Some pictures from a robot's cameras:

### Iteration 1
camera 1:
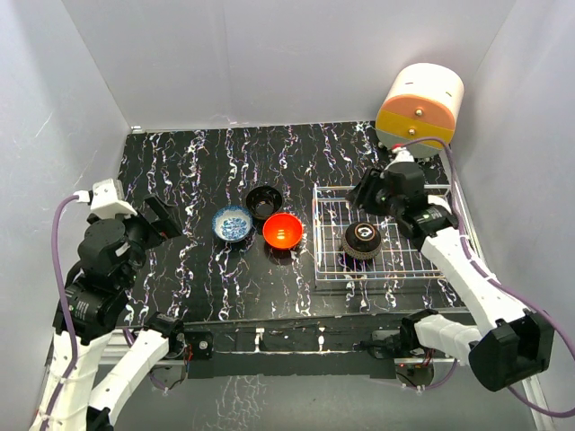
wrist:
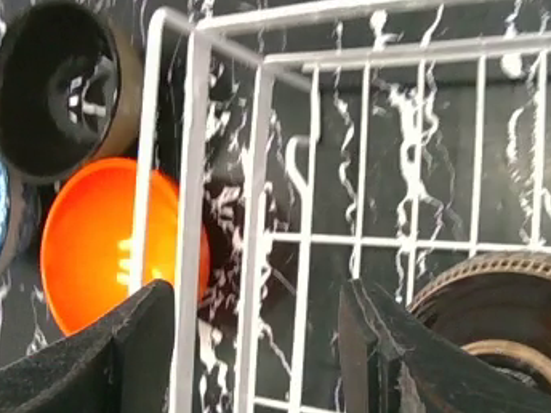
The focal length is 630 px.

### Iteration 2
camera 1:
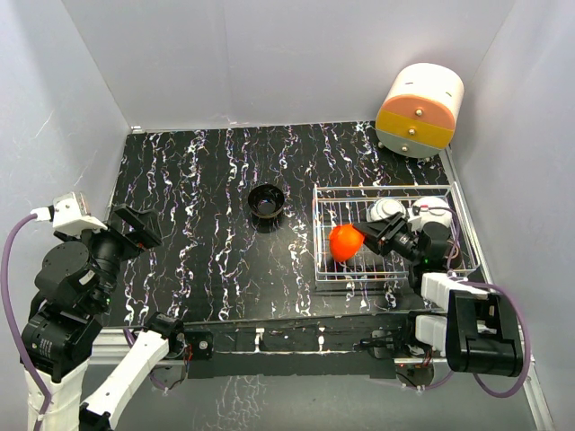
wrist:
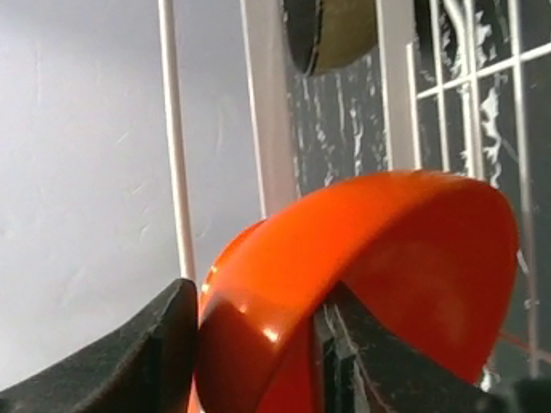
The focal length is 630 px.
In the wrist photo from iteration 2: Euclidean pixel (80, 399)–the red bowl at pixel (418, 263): 5.1 in
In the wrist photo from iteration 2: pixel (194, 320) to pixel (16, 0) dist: 33.8 in
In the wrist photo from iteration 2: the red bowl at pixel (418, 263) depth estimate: 7.4 in
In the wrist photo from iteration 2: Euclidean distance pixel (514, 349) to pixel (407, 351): 8.2 in
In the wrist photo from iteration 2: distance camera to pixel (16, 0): 34.1 in
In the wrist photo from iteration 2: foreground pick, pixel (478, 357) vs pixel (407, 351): pixel (407, 351)
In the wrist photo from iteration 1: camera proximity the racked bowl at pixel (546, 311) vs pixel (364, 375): pixel (364, 375)
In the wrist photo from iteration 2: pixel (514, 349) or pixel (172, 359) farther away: pixel (514, 349)
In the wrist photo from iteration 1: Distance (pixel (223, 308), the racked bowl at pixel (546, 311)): 8.4 in
